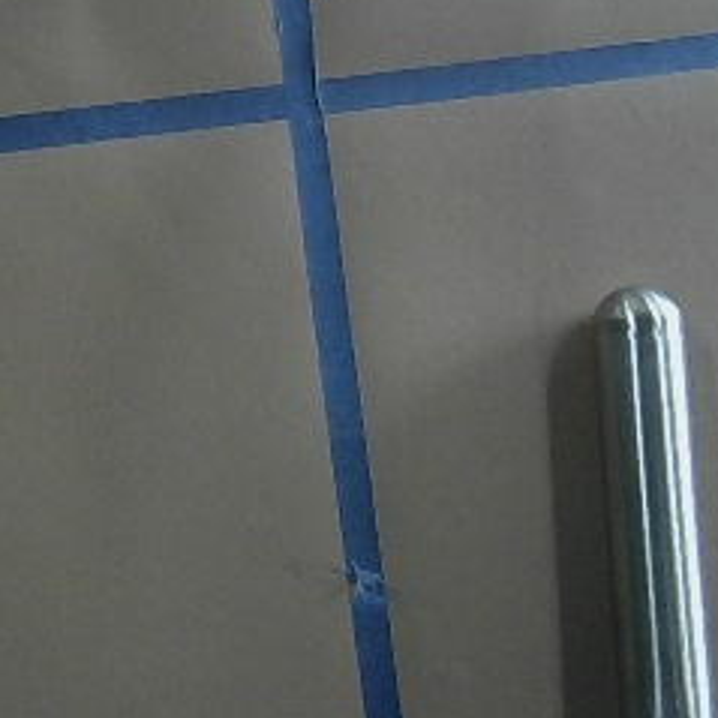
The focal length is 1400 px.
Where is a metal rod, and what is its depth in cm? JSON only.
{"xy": [647, 377], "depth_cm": 37.0}
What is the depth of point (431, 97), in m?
0.39
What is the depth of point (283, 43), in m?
0.39
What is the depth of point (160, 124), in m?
0.38
